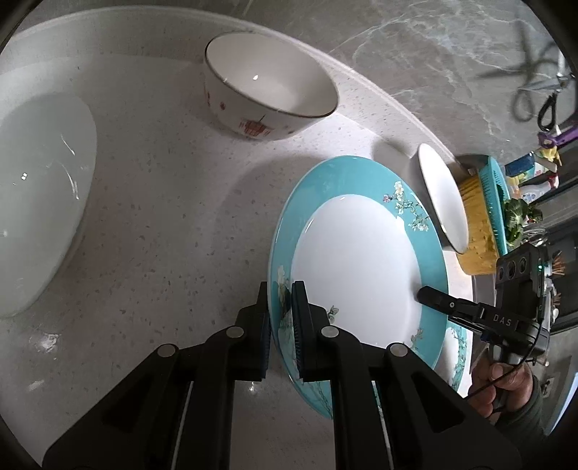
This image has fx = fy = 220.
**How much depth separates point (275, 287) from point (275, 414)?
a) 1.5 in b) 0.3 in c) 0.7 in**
a

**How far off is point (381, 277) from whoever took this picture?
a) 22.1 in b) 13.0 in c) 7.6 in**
c

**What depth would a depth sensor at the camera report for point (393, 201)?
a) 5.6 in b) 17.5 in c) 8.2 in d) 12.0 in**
c

